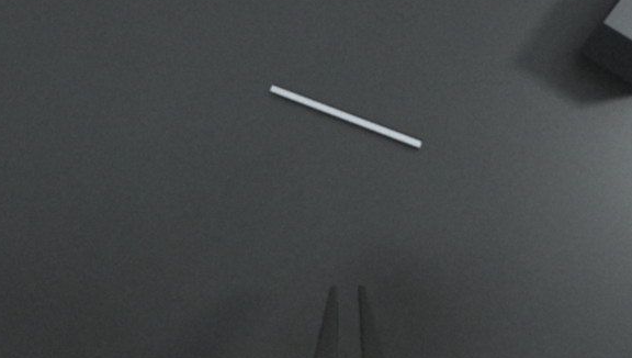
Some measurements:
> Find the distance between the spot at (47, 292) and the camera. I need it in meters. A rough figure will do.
~0.24m
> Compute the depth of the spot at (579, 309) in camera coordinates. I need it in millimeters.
~190mm
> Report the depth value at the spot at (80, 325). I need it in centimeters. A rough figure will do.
~23cm
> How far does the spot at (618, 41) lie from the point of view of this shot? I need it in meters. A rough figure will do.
~0.17m
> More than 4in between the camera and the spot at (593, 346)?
yes
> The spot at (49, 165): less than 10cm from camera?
no
